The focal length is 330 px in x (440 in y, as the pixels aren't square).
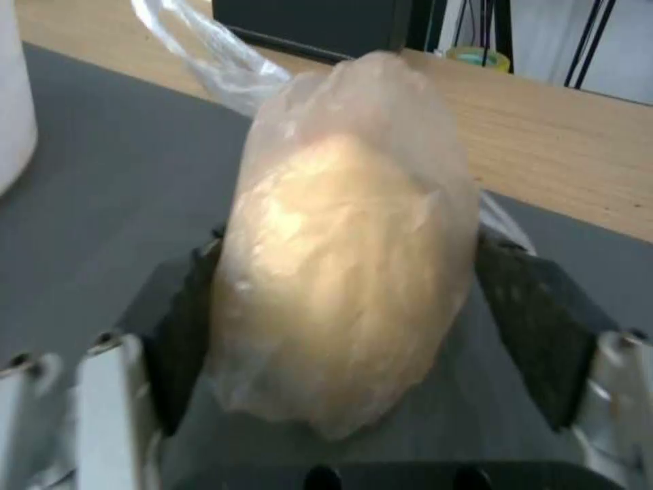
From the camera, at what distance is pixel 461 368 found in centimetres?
13.2

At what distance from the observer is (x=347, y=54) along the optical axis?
32.5cm

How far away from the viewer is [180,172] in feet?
0.63

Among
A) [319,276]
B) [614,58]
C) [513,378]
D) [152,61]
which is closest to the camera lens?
[319,276]

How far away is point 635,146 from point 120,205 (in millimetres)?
409

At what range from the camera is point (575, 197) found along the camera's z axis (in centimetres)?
22.6

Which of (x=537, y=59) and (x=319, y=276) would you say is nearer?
(x=319, y=276)

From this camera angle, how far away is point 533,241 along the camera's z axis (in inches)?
7.17

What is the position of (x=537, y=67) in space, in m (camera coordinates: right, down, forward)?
(1.354, -0.863, 2.111)

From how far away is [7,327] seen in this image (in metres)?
0.12

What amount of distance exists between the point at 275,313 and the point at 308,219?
0.02 m

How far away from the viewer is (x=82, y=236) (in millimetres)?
154

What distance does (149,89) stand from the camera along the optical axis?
0.25m

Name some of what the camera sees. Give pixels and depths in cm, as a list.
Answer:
- mat (101, 176): 18.3 cm

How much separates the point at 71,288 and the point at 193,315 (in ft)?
0.25

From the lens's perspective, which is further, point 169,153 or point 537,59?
point 537,59

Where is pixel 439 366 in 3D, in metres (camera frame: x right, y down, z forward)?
(0.045, 0.036, 0.131)

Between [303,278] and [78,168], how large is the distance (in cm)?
16.7
